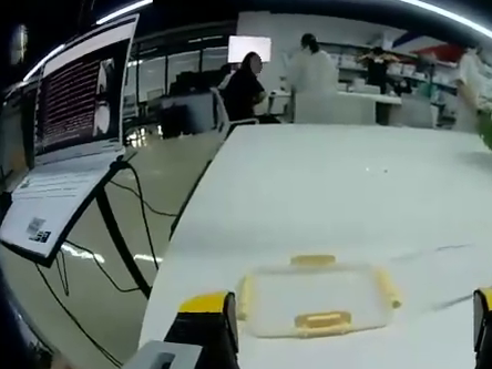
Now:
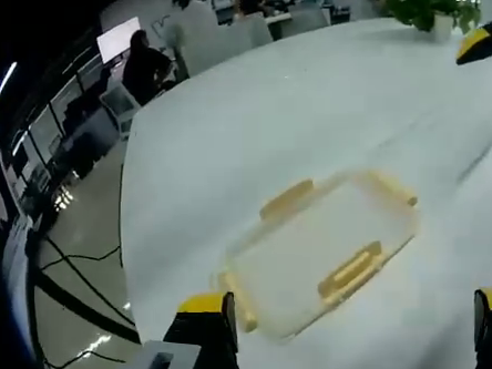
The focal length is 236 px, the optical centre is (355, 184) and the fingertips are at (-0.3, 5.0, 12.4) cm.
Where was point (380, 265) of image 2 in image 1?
[345, 331]
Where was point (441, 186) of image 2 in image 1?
[423, 305]
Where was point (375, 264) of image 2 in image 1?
[341, 327]
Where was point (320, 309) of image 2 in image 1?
[289, 332]
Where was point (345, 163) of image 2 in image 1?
[367, 256]
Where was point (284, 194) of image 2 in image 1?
[312, 256]
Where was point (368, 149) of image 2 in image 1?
[391, 254]
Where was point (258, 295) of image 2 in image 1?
[258, 303]
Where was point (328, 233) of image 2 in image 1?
[326, 294]
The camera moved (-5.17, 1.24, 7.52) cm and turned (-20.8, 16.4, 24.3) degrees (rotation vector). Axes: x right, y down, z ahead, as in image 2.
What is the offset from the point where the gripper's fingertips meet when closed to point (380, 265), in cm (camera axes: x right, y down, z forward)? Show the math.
In image 1: (345, 331)
Lens distortion: too large to triangulate
Depth ≈ 18.7 cm
Right of the camera ≈ 2.1 cm
Down from the camera ≈ 6.8 cm
From the fingertips = (right, down, depth) - fingertips = (2.1, 6.8, 18.7) - (-0.3, 5.0, 12.4) = (2.4, 1.8, 6.3) cm
Between the fingers? no
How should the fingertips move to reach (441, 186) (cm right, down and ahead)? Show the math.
In image 1: (423, 305)
Lens distortion: too large to triangulate
Depth ≈ 25.0 cm
Right of the camera ≈ 9.6 cm
Down from the camera ≈ 0.3 cm
From the fingertips = (right, down, depth) - fingertips = (9.6, 0.3, 25.0) - (-0.3, 5.0, 12.4) = (9.9, -4.7, 12.6) cm
Between the fingers? no
